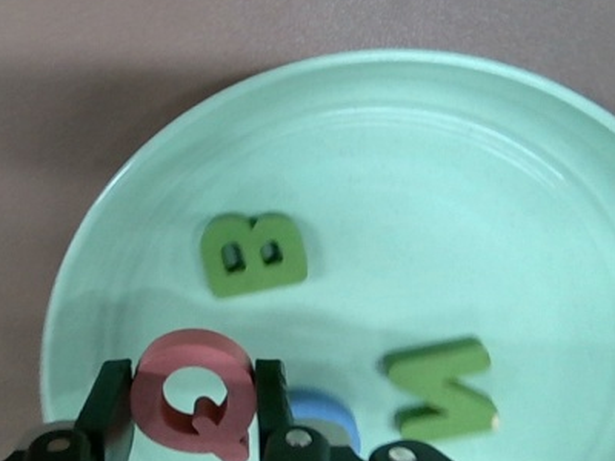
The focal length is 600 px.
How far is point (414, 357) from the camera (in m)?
0.186
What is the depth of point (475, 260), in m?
0.182
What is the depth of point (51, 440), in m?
0.117
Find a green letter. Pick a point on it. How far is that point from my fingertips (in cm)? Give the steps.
Where the fingertips would meet: at (191, 392), depth ≈ 16.4 cm
Green letter: at (440, 391), depth ≈ 18.4 cm
Forward = object depth - fingertip depth = 18.4 - 16.4 = 2.0 cm
Right of the fingertips ≈ 7.6 cm
Down from the fingertips ≈ 0.7 cm
Straight-line distance = √(forward² + right² + down²) = √(2.0² + 7.6² + 0.7²) = 7.9 cm
